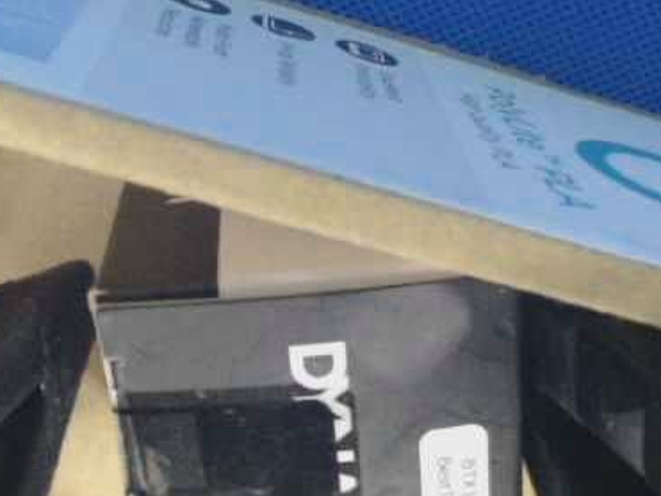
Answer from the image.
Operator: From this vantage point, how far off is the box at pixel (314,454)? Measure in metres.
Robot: about 0.145 metres
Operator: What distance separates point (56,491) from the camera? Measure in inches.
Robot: about 7.8 inches
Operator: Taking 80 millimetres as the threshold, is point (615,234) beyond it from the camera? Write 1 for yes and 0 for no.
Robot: 1
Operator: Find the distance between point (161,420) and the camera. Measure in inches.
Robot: about 5.6 inches
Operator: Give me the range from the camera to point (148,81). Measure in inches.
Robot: about 4.6 inches
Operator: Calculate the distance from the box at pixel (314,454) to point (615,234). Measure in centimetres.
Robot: about 4.9 centimetres
